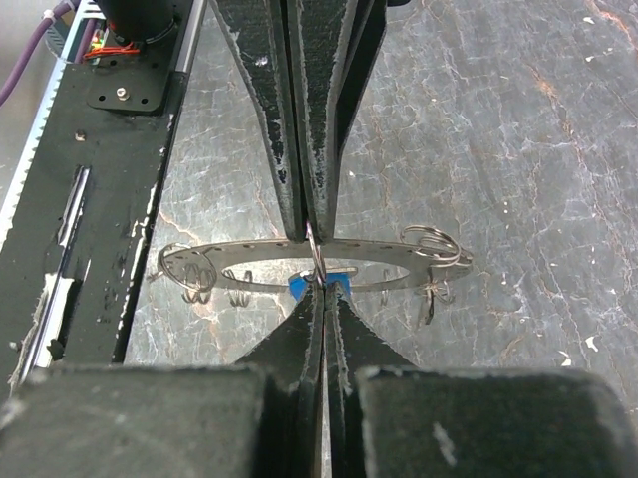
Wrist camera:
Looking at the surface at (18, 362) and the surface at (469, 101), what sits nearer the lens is the surface at (18, 362).
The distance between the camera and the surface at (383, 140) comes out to 37.8cm.
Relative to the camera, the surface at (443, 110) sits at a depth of 38.6cm.
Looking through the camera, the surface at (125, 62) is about 40.6cm away.
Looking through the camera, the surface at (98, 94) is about 39.7cm away.
